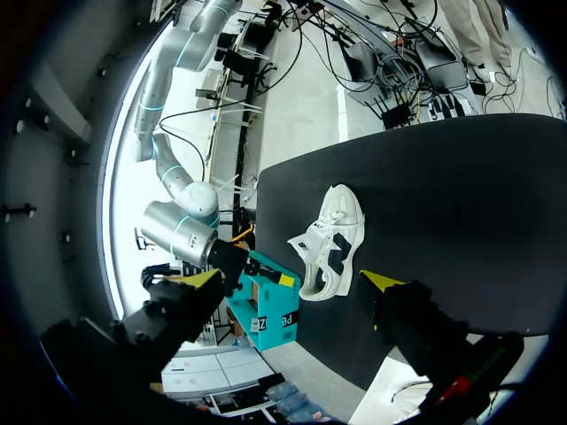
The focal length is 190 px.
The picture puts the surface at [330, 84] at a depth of 157.6 centimetres.
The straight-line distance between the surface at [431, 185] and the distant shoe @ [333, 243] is 23.9 centimetres.
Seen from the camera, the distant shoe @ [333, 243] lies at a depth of 39.1 centimetres.
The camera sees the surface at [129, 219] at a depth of 227.3 centimetres.
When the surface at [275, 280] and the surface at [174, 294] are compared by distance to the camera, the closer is the surface at [174, 294].
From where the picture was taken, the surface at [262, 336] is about 50.9 centimetres away.
